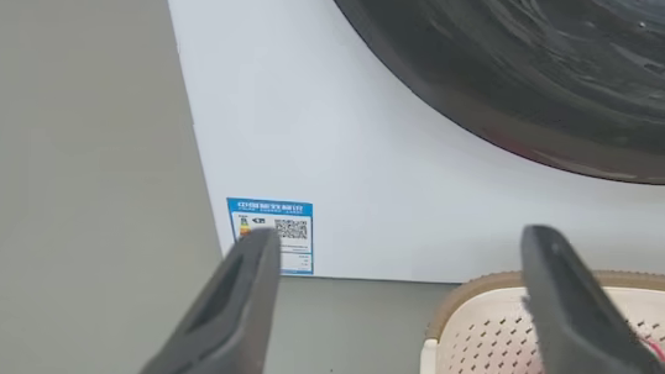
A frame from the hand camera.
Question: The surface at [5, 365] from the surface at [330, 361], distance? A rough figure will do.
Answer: I'd say 27 cm.

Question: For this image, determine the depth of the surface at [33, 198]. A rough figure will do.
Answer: It's 64 cm away.

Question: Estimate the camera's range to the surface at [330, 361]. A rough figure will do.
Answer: Somewhere near 53 cm.

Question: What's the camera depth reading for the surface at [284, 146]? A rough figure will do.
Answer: About 42 cm.

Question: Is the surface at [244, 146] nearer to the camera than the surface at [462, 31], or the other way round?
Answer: The surface at [462, 31], I think.

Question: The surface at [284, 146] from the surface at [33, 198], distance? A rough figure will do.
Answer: Around 35 cm.

